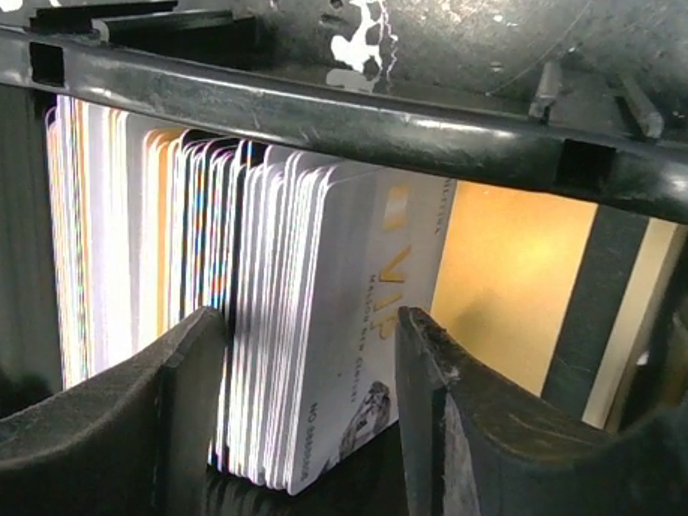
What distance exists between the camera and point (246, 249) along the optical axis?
137mm

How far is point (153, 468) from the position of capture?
3.45 inches

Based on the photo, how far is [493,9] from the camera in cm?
15.7

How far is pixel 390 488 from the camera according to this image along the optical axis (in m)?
0.171

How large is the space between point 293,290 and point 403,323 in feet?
0.080

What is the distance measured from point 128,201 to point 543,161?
91 mm

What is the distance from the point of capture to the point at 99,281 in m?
0.154

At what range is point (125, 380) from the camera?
99 millimetres

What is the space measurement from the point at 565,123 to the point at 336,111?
0.115 ft

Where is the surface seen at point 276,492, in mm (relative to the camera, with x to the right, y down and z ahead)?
(-17, 58, 162)

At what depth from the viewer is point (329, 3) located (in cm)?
16.8

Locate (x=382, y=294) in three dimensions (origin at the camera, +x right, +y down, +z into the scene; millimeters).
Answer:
(9, 9, 157)

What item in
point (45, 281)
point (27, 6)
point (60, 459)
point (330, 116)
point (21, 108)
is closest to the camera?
point (60, 459)

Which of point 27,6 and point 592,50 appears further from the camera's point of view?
point 27,6

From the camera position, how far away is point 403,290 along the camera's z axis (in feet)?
0.536

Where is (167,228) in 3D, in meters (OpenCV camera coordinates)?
(-0.039, -0.007, 0.143)

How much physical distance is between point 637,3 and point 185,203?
112 mm

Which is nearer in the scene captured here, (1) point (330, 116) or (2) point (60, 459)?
(2) point (60, 459)

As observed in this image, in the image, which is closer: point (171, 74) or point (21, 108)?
point (171, 74)

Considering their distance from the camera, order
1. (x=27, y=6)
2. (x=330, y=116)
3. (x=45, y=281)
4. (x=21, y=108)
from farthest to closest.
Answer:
(x=27, y=6), (x=45, y=281), (x=21, y=108), (x=330, y=116)

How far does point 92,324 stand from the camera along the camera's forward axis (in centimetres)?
16.0

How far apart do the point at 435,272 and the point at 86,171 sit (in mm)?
89

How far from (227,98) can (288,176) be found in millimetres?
25
